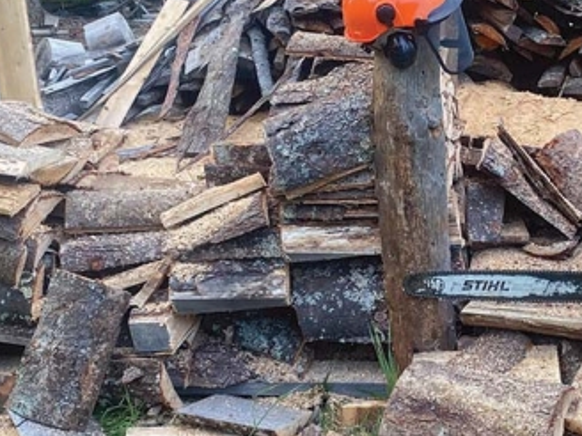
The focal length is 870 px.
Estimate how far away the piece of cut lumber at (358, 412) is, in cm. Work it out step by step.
Edges: (336, 413), (383, 414)
Actual size ~ 19.1 cm
Apparent size = sqrt((383 - 336)**2 + (414 - 413)**2) = 47 px
Depth = focal length * actual size / apparent size = 870 * 19.1 / 47 = 353.6 cm
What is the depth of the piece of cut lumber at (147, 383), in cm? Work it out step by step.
Edges: (104, 381), (182, 402)
Actual size ~ 34.6 cm
Apparent size = sqrt((182 - 104)**2 + (402 - 381)**2) = 81 px
Depth = focal length * actual size / apparent size = 870 * 34.6 / 81 = 371.6 cm
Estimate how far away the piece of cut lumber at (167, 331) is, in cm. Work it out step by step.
Edges: (127, 323), (199, 323)
Actual size ~ 31.1 cm
Apparent size = 199 - 127 = 72 px
Depth = focal length * actual size / apparent size = 870 * 31.1 / 72 = 375.8 cm
